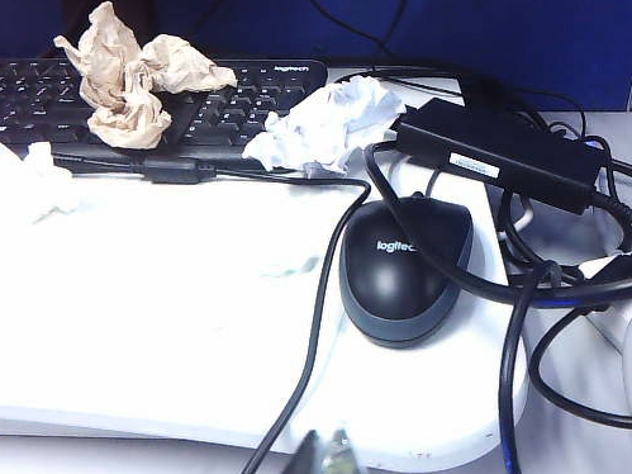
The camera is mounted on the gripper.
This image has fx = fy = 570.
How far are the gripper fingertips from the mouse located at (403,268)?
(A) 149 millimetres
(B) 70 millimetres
(A)
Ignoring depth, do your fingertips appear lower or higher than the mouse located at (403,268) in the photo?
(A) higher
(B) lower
(B)
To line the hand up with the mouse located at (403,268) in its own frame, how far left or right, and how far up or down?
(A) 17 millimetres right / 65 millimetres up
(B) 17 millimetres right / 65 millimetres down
(B)
